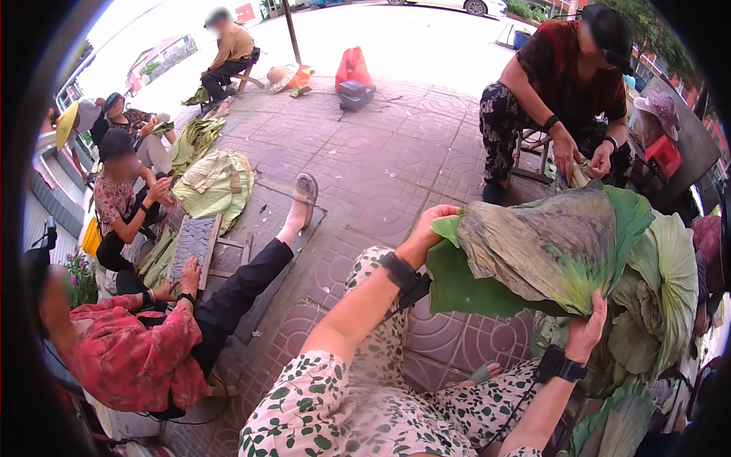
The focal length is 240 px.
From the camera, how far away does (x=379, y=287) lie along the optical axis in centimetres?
34.8

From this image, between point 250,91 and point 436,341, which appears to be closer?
point 436,341

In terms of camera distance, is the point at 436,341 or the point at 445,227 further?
the point at 436,341

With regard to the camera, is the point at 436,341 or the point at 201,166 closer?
the point at 436,341

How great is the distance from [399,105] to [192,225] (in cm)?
136.2

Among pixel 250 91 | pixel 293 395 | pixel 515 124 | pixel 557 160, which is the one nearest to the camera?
pixel 293 395

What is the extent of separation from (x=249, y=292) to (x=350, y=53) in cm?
156.8

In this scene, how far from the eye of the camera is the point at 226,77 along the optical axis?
1.439m

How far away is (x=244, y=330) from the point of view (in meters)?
0.741

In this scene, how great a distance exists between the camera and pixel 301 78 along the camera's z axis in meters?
1.598

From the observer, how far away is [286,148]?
3.912 feet

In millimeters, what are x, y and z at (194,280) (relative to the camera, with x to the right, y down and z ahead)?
(-636, 138, 593)

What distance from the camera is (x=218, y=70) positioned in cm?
130.0

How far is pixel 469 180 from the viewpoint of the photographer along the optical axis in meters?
1.031

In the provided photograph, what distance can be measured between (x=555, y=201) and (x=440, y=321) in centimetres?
51.2

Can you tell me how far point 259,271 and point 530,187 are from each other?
127.1 cm

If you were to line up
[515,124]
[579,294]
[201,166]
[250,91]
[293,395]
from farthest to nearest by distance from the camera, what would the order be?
[250,91]
[201,166]
[515,124]
[579,294]
[293,395]

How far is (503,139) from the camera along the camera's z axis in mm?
715

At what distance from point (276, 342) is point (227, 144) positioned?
60.01 inches

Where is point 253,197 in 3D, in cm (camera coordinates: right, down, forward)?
(-65.3, -21.1, 105.0)

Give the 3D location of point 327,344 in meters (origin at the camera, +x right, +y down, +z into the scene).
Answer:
(-0.078, 0.148, 0.303)

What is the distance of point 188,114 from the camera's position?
1.925 meters

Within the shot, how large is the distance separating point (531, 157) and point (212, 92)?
2797 mm
